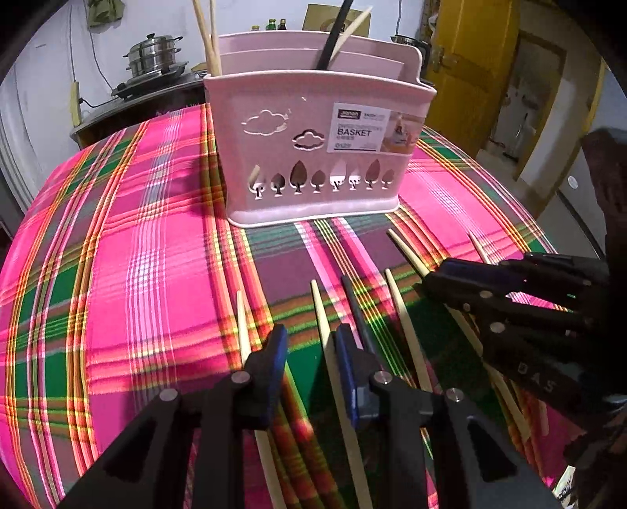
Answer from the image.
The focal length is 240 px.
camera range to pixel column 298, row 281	14.9 centimeters
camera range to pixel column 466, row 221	20.0 centimeters
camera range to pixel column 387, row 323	13.6 centimeters
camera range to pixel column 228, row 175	14.3 centimeters
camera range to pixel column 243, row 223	17.2 centimeters
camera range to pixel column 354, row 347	9.8 centimeters
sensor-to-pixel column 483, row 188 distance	24.5 centimeters
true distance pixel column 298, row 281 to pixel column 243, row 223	6.3 centimeters
